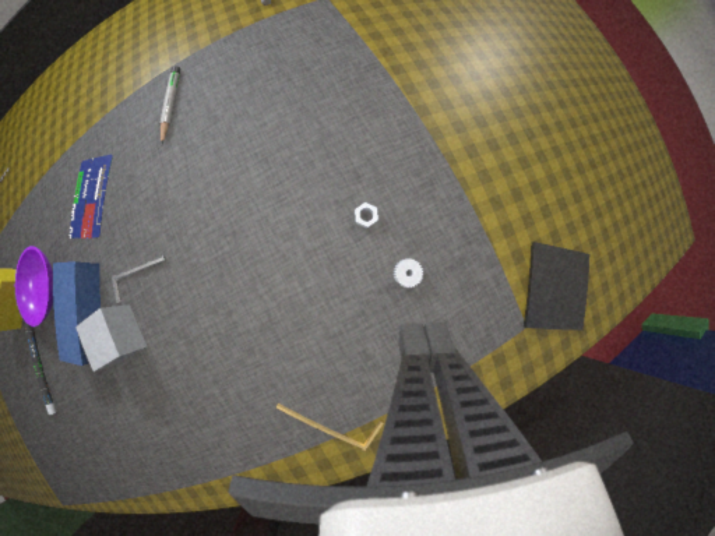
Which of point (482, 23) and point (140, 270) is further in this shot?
point (482, 23)

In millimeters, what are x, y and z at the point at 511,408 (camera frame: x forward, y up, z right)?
(643, -361, 396)

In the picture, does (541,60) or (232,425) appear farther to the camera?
(541,60)

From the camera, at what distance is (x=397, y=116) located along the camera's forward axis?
23.3cm

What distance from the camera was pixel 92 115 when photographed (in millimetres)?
217

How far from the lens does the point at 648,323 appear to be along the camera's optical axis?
3.721 feet

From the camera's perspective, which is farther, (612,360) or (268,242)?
(612,360)

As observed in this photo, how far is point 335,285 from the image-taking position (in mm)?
226

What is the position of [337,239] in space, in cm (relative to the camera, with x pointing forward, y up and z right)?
(22.7, 2.2, -1.5)

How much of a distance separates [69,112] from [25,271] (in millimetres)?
203

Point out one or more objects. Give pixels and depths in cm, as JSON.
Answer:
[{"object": "pen", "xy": [169, 102], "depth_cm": 21.4}, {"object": "gear", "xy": [409, 267], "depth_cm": 22.0}, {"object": "tile", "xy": [556, 288], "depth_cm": 23.1}, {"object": "block", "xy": [111, 337], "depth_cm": 17.4}, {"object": "nut", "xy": [367, 208], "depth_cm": 22.4}, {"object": "hex key", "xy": [331, 432], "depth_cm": 21.8}]

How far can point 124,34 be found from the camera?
22.2cm

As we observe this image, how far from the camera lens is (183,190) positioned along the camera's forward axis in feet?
0.727

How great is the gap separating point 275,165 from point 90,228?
206mm

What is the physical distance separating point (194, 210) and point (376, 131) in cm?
16.5

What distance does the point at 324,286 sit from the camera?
0.739 ft

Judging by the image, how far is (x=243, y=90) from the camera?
227 millimetres

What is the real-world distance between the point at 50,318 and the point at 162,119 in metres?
0.255
